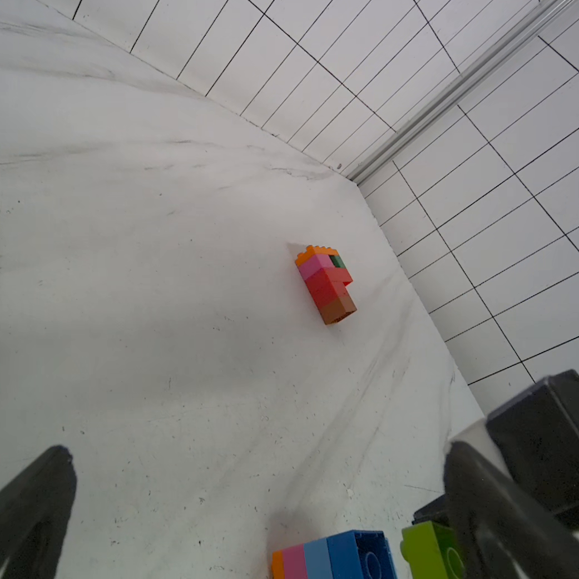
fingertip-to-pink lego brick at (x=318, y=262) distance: 37.5cm
